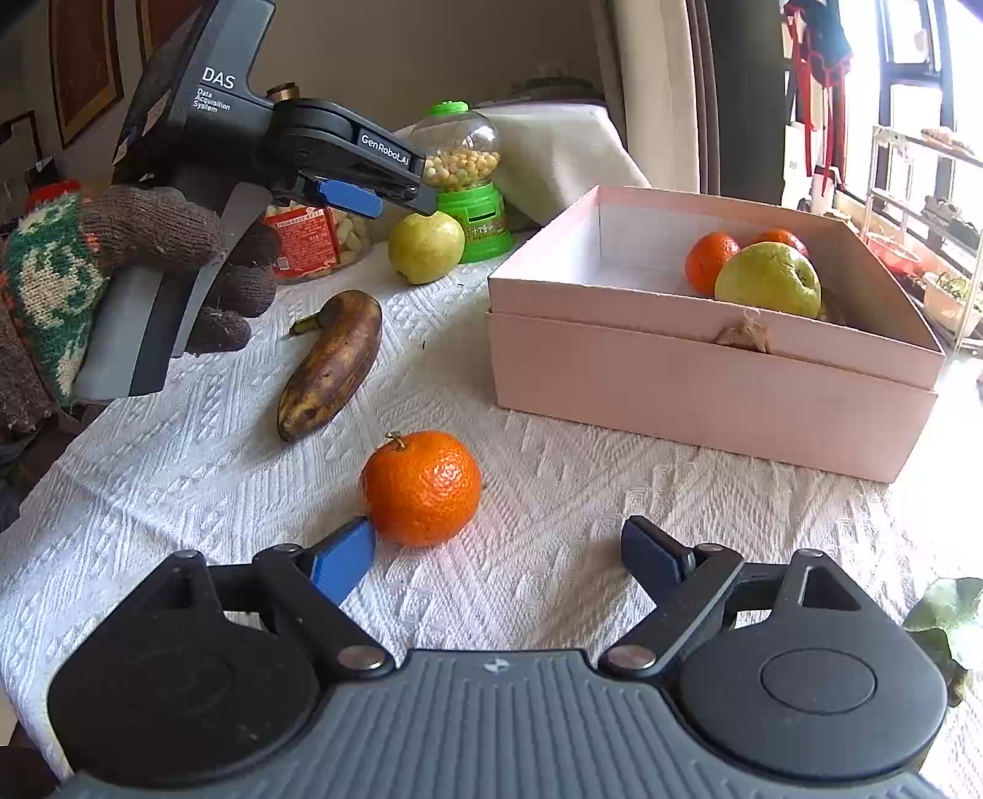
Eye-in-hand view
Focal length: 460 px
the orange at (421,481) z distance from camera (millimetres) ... 152
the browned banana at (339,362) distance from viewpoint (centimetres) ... 23.2
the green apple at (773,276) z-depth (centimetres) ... 19.3
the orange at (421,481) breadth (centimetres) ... 4.3
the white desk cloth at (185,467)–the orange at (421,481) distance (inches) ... 6.6
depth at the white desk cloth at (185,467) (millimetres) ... 220
